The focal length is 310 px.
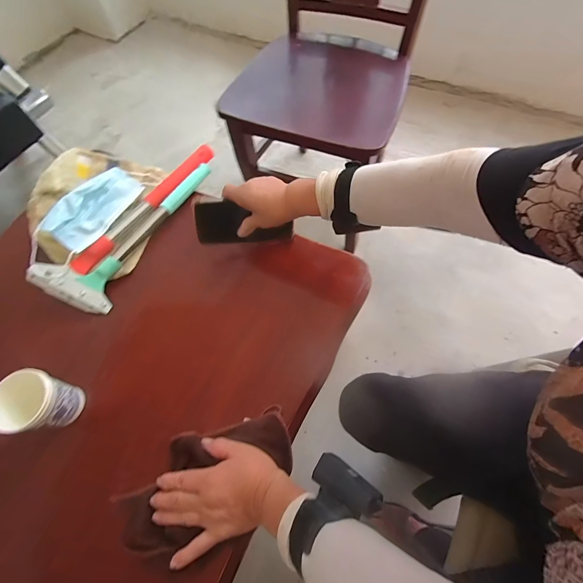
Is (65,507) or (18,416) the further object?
(65,507)

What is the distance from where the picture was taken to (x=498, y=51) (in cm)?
121.4

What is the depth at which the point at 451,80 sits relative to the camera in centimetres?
135.5

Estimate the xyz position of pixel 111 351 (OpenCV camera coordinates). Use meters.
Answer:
(-0.283, 0.095, 0.490)

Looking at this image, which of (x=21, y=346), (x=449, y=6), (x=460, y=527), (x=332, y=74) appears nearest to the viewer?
(x=460, y=527)

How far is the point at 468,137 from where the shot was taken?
4.499 feet

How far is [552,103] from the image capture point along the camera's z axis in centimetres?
127.3

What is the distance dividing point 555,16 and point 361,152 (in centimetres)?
105.2

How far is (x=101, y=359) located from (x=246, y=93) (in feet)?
2.20

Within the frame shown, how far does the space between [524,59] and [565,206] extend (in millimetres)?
1478

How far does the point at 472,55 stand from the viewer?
4.107 ft

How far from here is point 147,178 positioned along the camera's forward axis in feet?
2.00

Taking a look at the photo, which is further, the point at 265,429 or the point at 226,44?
the point at 226,44

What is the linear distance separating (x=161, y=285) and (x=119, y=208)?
16.6cm

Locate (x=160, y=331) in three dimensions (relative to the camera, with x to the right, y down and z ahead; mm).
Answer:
(-207, 62, 493)

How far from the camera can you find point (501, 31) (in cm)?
115.6

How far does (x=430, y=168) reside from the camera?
12.75 inches

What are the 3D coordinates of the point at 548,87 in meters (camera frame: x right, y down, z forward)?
(1.027, -0.814, 1.249)

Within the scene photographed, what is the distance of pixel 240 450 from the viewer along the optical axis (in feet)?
1.29

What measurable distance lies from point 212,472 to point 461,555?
0.36 m

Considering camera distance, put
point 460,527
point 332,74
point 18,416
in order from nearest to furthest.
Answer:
point 18,416
point 460,527
point 332,74

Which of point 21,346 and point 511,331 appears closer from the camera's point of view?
point 21,346

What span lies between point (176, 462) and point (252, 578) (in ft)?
1.97
